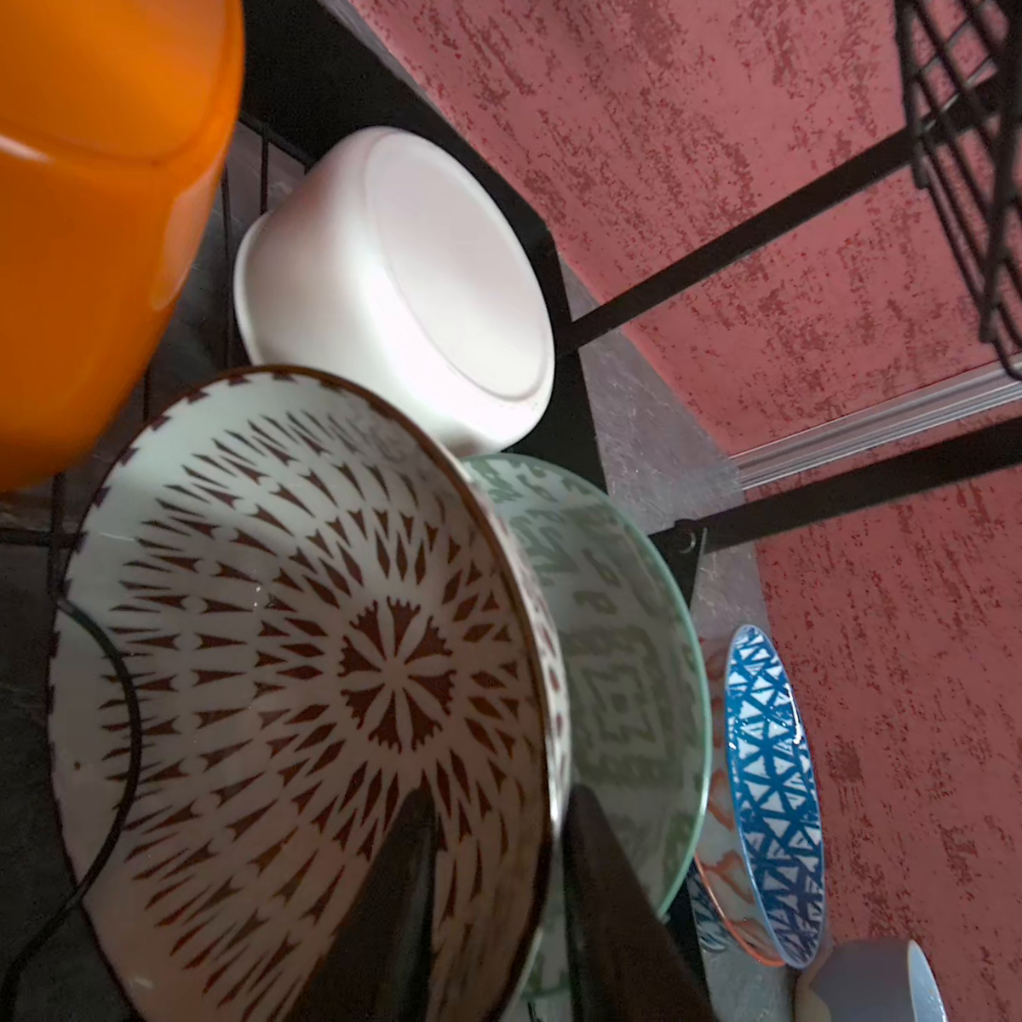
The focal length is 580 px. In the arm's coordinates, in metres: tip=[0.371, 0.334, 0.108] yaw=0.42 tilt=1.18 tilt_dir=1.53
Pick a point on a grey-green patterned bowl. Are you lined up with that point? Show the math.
Grey-green patterned bowl: at (640, 732)
Going straight down, the gripper lands at: (325, 829)
Offset right in the picture ≈ 0.046 m
Offset up in the picture ≈ 0.018 m
Picture right, in the arm's axes = (cos(yaw), sin(yaw)) = (cos(0.42), sin(0.42)) = (0.913, 0.408)
Picture up, in the arm's axes = (-sin(yaw), cos(yaw)) = (-0.408, 0.913)
Move = offset right * picture right + offset up * picture up = 0.046 * (0.913, 0.408) + 0.018 * (-0.408, 0.913) = (0.035, 0.035) m
Goal = tip + move = (0.371, 0.334) + (0.035, 0.035) = (0.406, 0.369) m
Distance to move = sqrt(0.035^2 + 0.035^2) = 0.049 m
Lined up (within 0.02 m)? 0.049 >= 0.02, so no
